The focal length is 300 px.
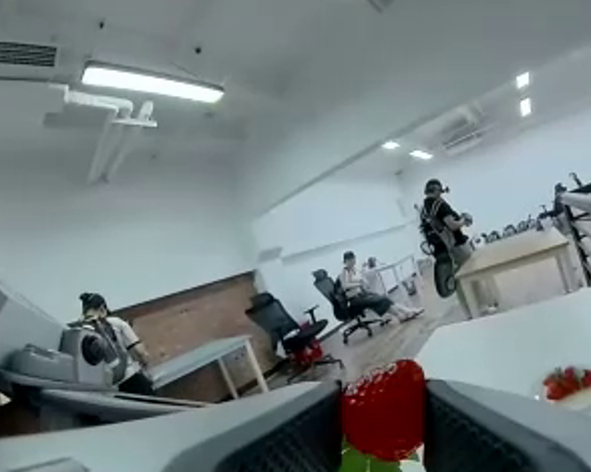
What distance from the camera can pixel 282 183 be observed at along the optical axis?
3908mm

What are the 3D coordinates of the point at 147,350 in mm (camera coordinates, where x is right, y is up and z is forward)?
(-1637, -1203, 3220)

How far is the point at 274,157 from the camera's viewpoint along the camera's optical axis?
12.909 ft

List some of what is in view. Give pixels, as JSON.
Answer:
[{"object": "strawberry", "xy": [384, 412]}]

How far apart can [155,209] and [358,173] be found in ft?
14.329

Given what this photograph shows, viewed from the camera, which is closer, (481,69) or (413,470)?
(413,470)

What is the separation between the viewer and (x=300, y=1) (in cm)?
242.2

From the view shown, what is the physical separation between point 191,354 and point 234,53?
3030mm

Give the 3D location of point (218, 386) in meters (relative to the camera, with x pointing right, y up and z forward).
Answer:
(-0.994, -1.783, 3.559)

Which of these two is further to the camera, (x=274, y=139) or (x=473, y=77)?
(x=274, y=139)

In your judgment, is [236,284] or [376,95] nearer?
[376,95]

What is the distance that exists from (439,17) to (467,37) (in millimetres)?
353

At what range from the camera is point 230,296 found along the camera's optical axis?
160.38 inches

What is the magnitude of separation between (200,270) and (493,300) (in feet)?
11.088

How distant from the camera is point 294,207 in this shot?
5164mm

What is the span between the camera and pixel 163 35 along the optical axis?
2.395 m

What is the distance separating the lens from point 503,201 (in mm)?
5682

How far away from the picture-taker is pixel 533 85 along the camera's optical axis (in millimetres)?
4540
